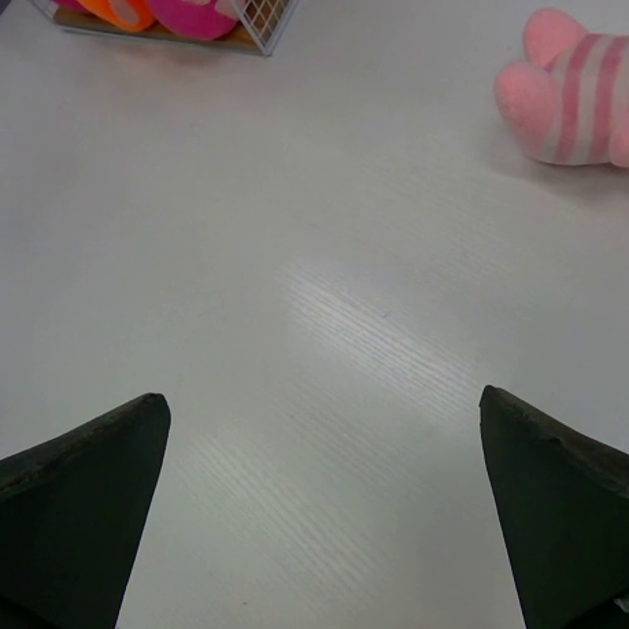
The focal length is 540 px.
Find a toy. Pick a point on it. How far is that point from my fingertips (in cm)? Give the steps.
Where the fingertips would meet: pixel (322, 403), depth ≈ 14.9 cm
Toy: pixel (199, 19), depth ≈ 44.5 cm
Forward = object depth - fingertip depth = 44.5 - 14.9 = 29.6 cm
Right of the fingertips ≈ -11.2 cm
Down from the fingertips ≈ -27.9 cm
Total distance = √(forward² + right² + down²) = √(29.6² + (-11.2)² + (-27.9)²) = 42.2 cm
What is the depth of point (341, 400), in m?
0.365
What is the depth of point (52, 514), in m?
0.090
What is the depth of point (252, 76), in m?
0.479
